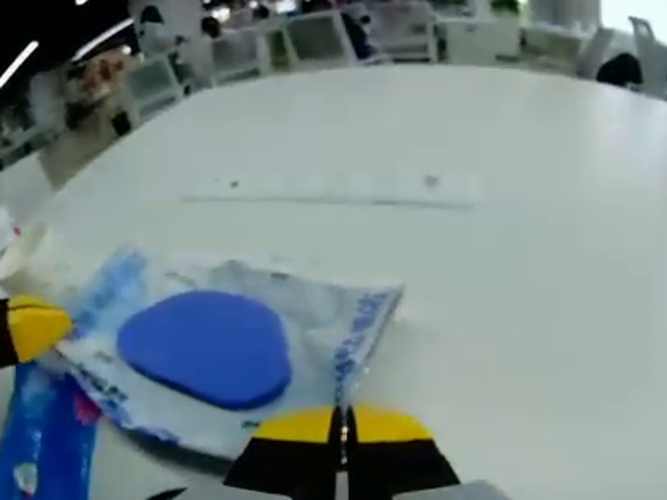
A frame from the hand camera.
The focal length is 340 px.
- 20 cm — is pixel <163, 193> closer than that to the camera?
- no
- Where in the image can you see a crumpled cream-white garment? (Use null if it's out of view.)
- null
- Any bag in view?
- yes
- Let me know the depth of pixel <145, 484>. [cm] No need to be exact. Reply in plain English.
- Around 12 cm.
